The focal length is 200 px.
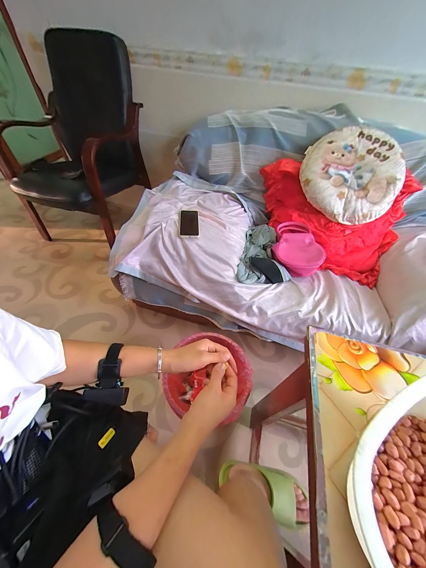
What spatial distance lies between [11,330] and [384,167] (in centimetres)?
114.5

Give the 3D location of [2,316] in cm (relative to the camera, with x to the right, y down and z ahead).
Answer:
(-23.5, 3.7, 22.3)

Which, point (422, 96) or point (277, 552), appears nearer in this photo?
point (277, 552)

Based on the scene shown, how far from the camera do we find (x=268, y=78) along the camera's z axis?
0.977m

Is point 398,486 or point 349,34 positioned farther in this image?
point 349,34

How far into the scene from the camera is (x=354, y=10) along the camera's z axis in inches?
32.72

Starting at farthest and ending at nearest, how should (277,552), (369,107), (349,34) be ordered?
(369,107) → (349,34) → (277,552)

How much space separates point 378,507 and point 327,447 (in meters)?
0.065

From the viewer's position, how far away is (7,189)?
162.0 cm

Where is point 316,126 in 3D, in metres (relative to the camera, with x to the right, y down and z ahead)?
(0.461, -0.701, 0.884)

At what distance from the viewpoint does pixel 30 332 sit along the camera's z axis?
0.829 ft

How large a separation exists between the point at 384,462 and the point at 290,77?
55.91 inches

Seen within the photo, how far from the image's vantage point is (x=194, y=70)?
1008 mm

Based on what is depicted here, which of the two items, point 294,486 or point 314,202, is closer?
point 294,486

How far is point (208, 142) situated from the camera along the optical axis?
0.969m

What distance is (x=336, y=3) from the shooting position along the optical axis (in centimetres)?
82.0

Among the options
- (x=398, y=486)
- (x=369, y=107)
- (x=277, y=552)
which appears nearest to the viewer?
(x=398, y=486)

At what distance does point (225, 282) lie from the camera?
2.346 feet

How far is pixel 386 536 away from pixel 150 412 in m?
0.747

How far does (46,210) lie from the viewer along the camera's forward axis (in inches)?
58.85

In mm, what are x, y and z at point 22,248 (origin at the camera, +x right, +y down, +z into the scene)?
(-1251, -231, 1310)

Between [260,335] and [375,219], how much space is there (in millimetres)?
659

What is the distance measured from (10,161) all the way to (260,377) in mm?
2118
